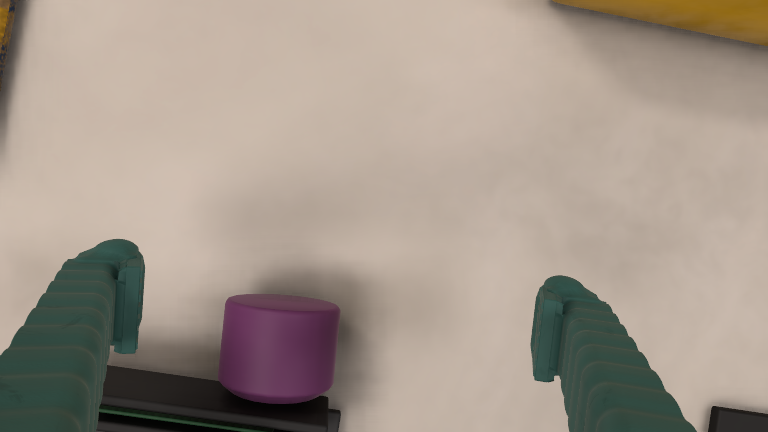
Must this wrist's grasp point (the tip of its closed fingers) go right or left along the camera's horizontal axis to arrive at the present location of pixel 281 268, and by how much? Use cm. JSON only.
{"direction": "left", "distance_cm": 4.9}

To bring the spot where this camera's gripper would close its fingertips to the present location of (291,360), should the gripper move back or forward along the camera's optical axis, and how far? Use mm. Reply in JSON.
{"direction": "forward", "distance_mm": 32}

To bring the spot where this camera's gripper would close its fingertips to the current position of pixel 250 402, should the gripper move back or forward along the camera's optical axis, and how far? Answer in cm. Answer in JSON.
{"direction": "forward", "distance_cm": 5.3}

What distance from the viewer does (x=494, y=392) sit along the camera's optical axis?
41.0cm

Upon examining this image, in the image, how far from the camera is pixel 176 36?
395 millimetres

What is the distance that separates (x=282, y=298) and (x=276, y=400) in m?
0.067

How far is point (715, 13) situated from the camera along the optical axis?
0.389m

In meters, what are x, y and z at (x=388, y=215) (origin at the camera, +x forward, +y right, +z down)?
(0.406, 0.003, 0.000)

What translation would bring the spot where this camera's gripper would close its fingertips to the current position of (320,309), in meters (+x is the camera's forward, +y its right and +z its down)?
(0.048, -0.017, 0.010)

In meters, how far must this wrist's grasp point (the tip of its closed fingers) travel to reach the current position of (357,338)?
0.111

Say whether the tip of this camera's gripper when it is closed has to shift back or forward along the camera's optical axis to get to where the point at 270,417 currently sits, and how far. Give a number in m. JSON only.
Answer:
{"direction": "forward", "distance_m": 0.032}

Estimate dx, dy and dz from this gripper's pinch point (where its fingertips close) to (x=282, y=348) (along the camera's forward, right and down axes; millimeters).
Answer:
(31, -36, 29)

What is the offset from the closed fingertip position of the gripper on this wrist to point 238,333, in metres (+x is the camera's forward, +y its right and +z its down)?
(0.036, -0.062, 0.022)

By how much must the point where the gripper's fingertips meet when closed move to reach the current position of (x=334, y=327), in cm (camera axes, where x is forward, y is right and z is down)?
(5.4, -0.9, 2.2)

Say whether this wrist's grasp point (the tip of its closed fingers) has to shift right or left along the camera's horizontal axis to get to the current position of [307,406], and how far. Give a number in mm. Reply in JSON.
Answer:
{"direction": "left", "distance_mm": 26}

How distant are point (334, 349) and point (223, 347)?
0.065 m

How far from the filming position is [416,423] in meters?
0.405

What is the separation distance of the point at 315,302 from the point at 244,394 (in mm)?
71

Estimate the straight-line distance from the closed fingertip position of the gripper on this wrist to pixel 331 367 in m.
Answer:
0.072

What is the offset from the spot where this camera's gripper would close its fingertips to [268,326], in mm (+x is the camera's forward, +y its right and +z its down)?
(30, -44, 17)
